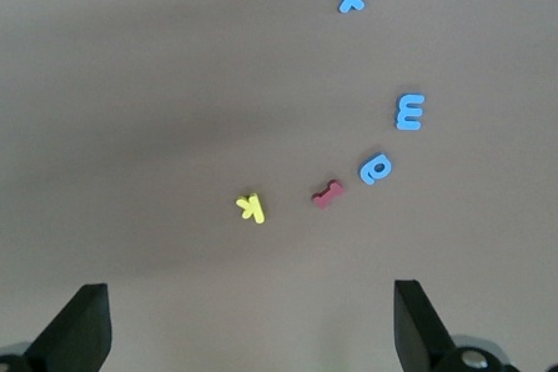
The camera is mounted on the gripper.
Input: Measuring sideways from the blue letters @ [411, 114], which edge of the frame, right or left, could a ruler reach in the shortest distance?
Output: Right
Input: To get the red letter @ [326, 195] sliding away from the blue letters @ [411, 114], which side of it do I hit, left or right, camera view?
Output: Right
